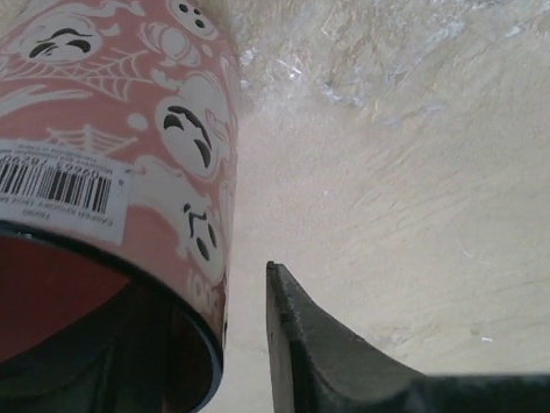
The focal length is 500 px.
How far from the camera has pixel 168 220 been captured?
0.101 m

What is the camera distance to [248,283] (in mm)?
280

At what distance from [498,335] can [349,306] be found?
0.101 meters

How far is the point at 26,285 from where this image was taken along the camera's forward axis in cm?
14.6

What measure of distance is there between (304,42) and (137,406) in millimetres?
138

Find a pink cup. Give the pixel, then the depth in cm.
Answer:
(95, 137), 10.1 cm

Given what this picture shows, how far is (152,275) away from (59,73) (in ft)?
0.183

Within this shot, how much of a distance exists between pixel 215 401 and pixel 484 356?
0.638ft

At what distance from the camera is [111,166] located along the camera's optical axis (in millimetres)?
98

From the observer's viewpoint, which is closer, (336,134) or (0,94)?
(0,94)

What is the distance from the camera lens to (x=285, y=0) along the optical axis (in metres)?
0.169

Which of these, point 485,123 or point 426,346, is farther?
point 426,346

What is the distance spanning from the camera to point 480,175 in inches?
8.91

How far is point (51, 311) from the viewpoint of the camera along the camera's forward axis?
14.5 centimetres

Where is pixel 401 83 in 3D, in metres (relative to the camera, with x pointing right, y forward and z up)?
(0.048, 0.193, 0.047)

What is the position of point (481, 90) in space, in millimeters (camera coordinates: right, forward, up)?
(80, 196, 45)

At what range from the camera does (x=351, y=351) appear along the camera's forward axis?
0.083 metres
